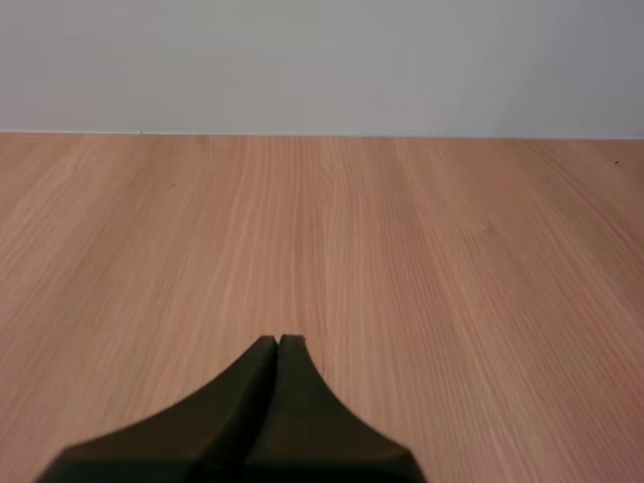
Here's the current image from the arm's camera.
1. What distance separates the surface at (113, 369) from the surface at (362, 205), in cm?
~22.6 cm
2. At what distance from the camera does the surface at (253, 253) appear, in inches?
~11.8 in
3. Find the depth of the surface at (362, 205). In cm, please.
~34.7 cm
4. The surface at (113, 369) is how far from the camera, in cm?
~22.4 cm
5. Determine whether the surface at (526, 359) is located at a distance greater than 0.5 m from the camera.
No
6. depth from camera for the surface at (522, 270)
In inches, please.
~11.6 in
